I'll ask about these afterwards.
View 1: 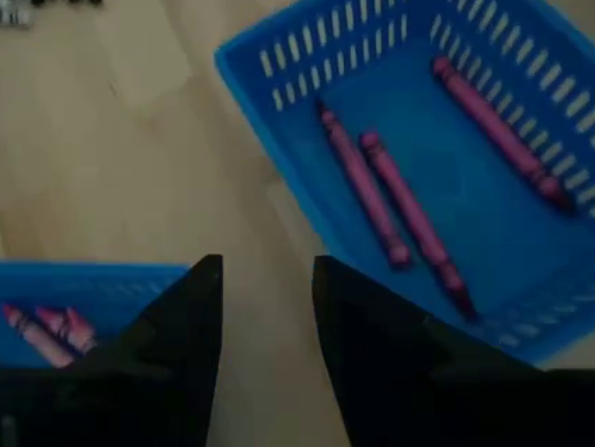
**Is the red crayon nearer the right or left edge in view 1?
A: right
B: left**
A

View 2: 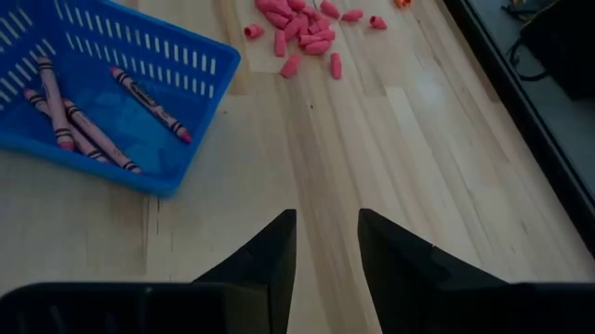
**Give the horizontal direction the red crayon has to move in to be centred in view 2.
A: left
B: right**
B

